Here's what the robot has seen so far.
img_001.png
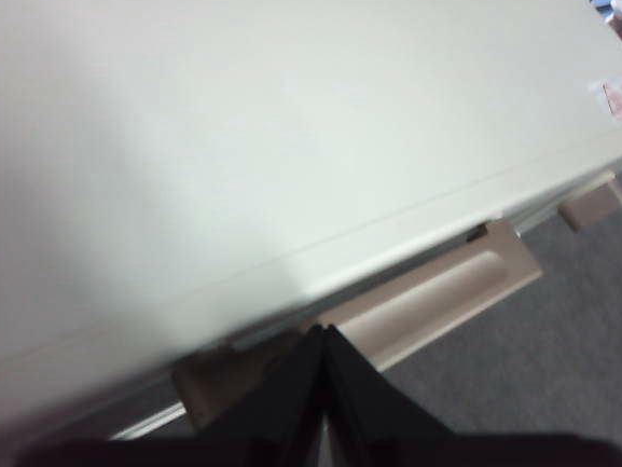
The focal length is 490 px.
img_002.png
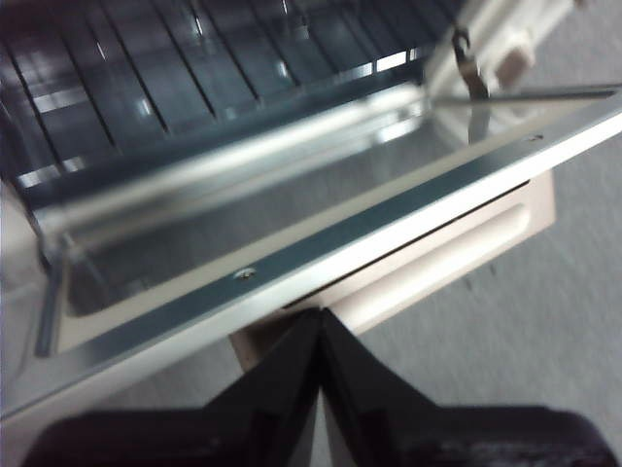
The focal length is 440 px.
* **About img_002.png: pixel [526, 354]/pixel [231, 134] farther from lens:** pixel [526, 354]
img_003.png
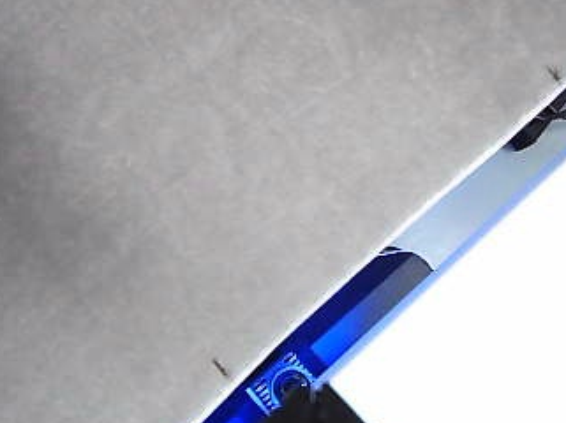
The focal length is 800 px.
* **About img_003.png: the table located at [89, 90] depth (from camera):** 33.1 centimeters
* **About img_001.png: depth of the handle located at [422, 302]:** 15.8 centimeters
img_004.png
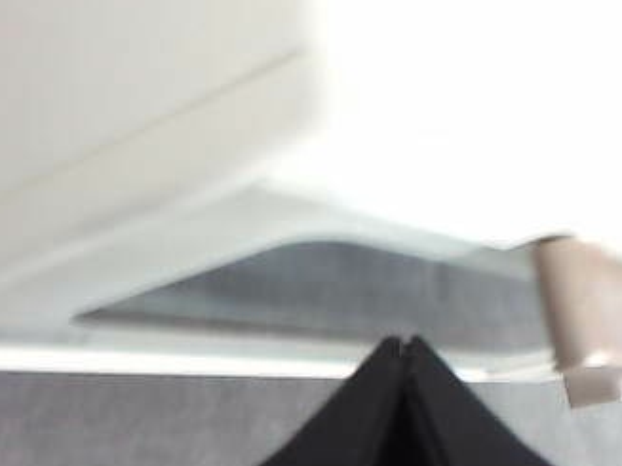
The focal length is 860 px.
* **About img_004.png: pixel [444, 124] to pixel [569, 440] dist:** 46.5 centimeters
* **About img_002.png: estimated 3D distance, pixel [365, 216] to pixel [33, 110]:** 20.1 centimeters
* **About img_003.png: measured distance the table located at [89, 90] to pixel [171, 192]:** 5.3 centimeters
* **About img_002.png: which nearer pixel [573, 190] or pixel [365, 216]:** pixel [365, 216]
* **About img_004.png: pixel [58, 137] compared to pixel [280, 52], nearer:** pixel [280, 52]
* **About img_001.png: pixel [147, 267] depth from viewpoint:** 12.3 centimeters
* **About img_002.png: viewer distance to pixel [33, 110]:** 23.1 centimeters
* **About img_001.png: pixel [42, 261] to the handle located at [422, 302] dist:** 10.8 centimeters
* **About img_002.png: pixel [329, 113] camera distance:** 27.5 centimeters
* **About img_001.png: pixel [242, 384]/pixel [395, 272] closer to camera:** pixel [242, 384]
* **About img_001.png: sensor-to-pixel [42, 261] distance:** 11.6 centimeters
